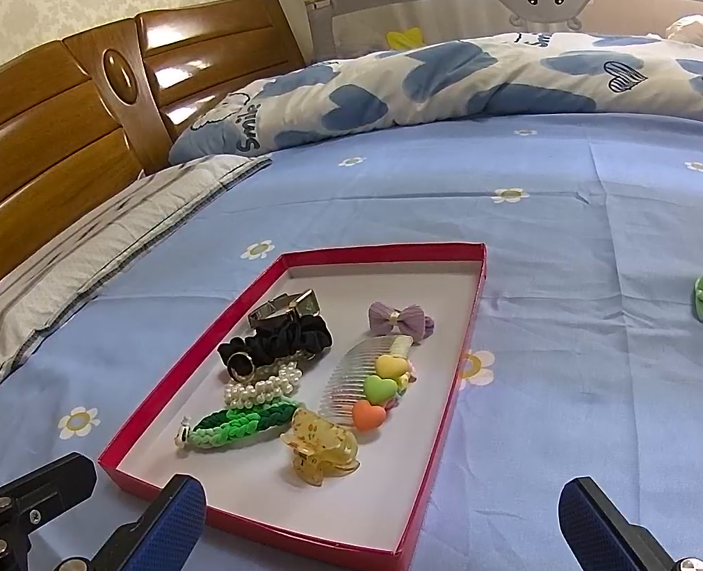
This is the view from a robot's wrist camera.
(1) Between the spot at pixel <499, 83> and the spot at pixel <154, 538>, what's closest to the camera? Reply in plain English.
Solution: The nearer one is the spot at pixel <154, 538>.
(2) What depth does the camera see the spot at pixel <596, 24> at, in millimetres? Reply in plain English.
Solution: It's about 1152 mm away.
(3) Find the depth of the spot at pixel <603, 421>. Give it in millimetres. Reply in plain English.
Solution: Around 207 mm.
(4) quick q: the spot at pixel <462, 375> farther from cam than the spot at pixel <37, 368>? (yes/no)
Solution: no
(5) Need depth of the spot at pixel <201, 477> from the camera. Give it in millimetres. Reply in plain English.
Solution: Looks like 242 mm.
(6) The spot at pixel <499, 83> and the spot at pixel <37, 368>: distance, in millimetres? Reply in plain English.
Solution: approx 952 mm
(7) How far is the spot at pixel <462, 375> located from the spot at pixel <603, 421>, in millimetres? Reply in plain English.
Solution: I get 97 mm.
